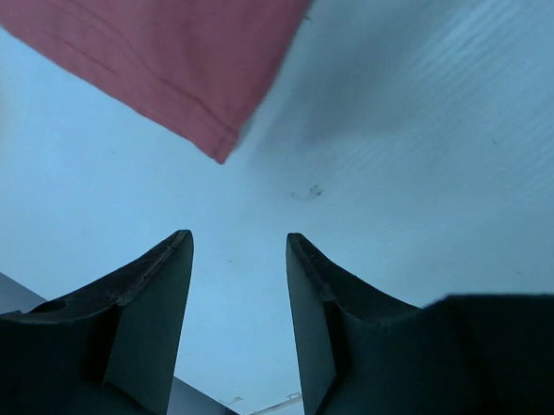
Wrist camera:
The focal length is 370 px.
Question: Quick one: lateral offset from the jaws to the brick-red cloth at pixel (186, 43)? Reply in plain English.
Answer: The sideways correction needed to align the end effector with the brick-red cloth is 24mm to the left.

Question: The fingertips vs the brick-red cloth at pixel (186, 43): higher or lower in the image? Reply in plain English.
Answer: In the image, the fingertips appear lower than the brick-red cloth at pixel (186, 43).

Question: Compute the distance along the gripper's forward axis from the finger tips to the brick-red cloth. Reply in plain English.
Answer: The axial distance from the jaws to the brick-red cloth is 72mm.

